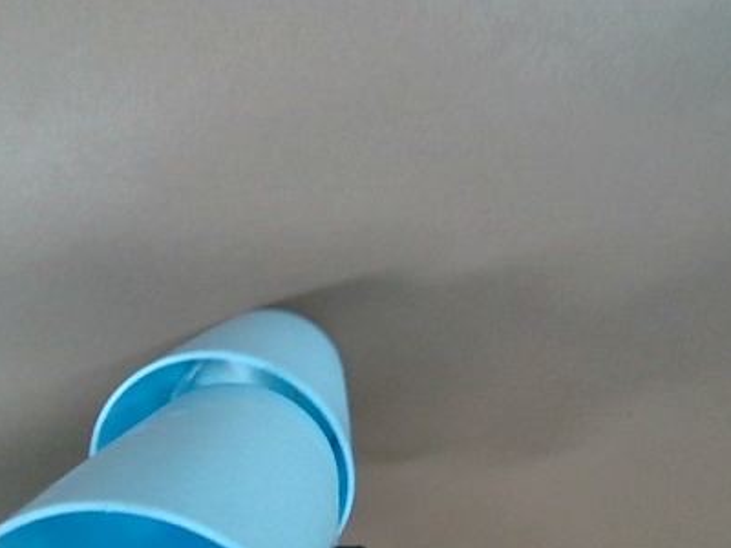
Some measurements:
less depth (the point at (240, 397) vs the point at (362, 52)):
the point at (240, 397)
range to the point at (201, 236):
26.7 centimetres
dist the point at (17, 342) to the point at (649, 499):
26.2 centimetres
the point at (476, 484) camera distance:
28.4 centimetres
